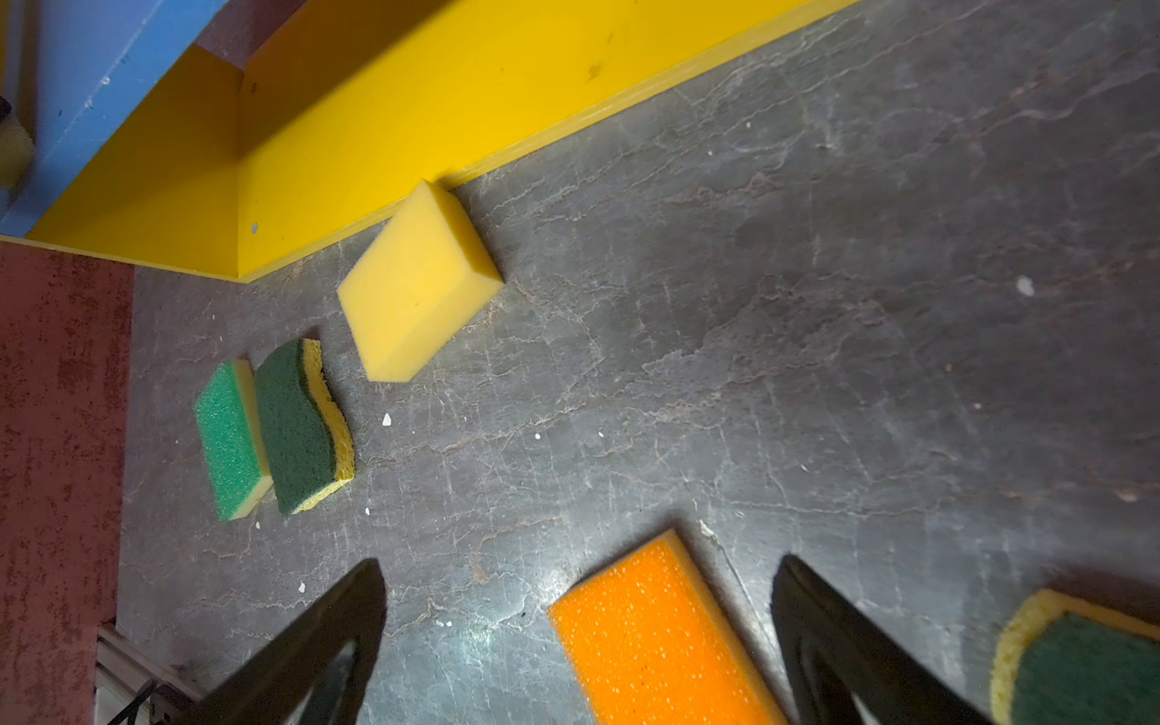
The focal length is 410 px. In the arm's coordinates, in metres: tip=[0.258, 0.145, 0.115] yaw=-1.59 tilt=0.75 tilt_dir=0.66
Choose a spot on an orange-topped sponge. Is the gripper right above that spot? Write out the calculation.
Orange-topped sponge: pixel (659, 635)
Spot straight below the gripper: (690, 496)
Offset right in the image ≈ -0.009 m
Offset up in the image ≈ -0.049 m
Image right, in the arm's axes = (cos(yaw), sin(yaw)) = (cos(-1.59), sin(-1.59)) = (-0.019, -1.000)
Image up, in the arm's axes = (-sin(yaw), cos(yaw)) = (1.000, -0.019)
Move = offset right × image right + offset up × image up = -0.009 × (-0.019, -1.000) + (-0.049) × (1.000, -0.019) = (-0.049, 0.010) m
New position = tip + move = (0.258, 0.145) + (-0.049, 0.010) = (0.209, 0.155) m
Distance to move = √((-0.049)² + 0.010²) = 0.050 m
Lined up (within 0.02 m)? 0.050 ≥ 0.02, so no
